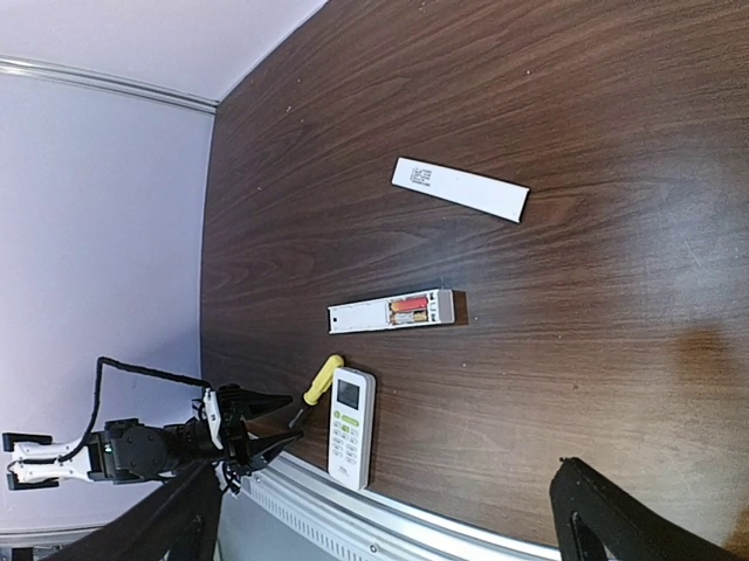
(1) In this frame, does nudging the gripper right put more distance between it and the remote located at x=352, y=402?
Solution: Yes.
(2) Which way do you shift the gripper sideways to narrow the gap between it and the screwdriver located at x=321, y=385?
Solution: Left.
